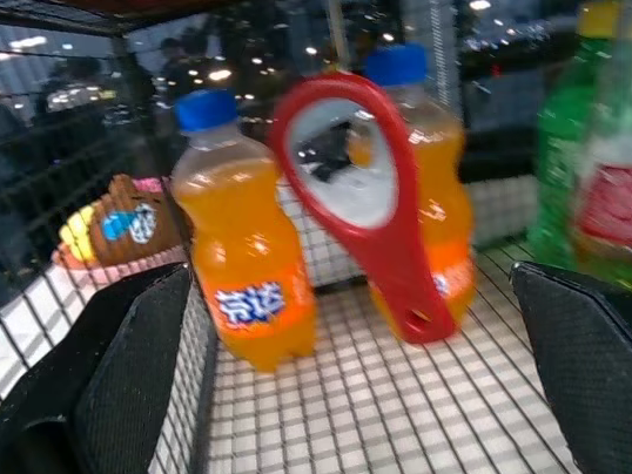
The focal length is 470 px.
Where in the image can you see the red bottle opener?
(370,196)

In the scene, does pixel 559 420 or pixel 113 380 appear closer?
pixel 113 380

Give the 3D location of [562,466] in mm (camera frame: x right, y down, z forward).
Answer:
(103, 97, 193)

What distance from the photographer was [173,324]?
0.298 ft

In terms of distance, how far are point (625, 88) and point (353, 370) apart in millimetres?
191

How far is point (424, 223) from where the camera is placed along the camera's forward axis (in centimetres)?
24.4

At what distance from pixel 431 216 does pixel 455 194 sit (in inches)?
0.73

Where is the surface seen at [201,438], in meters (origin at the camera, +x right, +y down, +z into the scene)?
(-0.061, 0.108, 0.247)

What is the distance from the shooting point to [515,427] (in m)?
0.215

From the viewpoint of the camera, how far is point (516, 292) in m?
0.106

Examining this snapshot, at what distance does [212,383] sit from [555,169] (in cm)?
23.6

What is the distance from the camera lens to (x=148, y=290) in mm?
80

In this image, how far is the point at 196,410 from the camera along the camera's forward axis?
266 mm

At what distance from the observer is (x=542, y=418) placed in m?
0.216

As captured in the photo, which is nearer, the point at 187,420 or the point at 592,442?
the point at 592,442

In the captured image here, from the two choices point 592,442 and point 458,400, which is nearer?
point 592,442

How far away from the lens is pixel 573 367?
7.9cm

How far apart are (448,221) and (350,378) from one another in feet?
0.343
